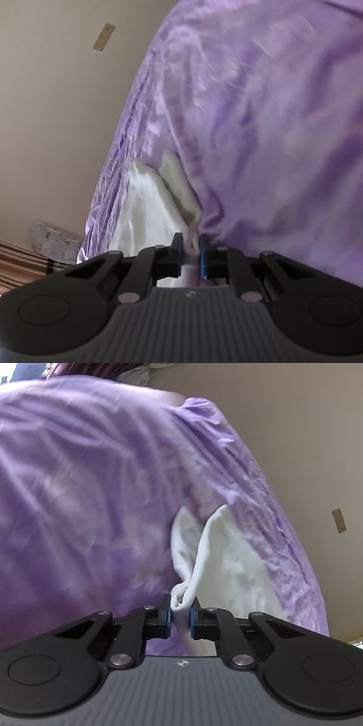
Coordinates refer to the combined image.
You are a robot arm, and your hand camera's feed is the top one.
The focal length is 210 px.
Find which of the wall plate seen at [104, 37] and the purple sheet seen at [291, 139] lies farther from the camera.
the wall plate

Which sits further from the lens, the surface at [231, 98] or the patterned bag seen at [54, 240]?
the patterned bag seen at [54, 240]

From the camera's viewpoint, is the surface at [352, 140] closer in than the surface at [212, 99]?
yes

